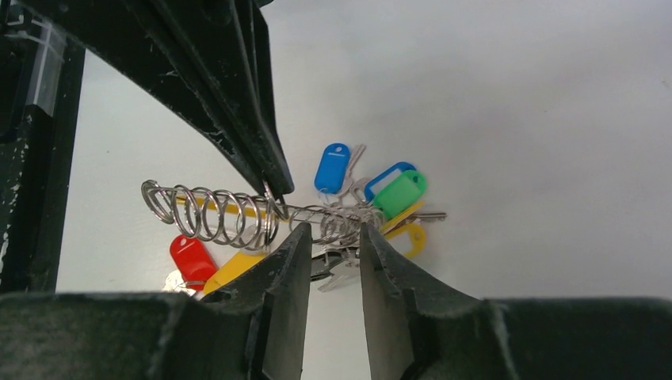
If the blue tag at pixel (332,169) is tapped gently on its right side as the camera sees it, so it shifts a bit, are the red tag at pixel (189,255) and the blue tag at pixel (332,169) closer together or further apart afterwards?
closer together

Do you disagree or agree: the gripper isn't to the left of the green tag at pixel (402,193) in the wrist camera image.
disagree

If each object's y is its pixel distance from the top edge of the image, which is farther from zero, the green tag at pixel (402,193) or the red tag at pixel (189,255)?
the red tag

If a detector's box for the red tag at pixel (189,255) landed squarely on the green tag at pixel (402,193), is the box displaced to the right or left of where it belongs?
right

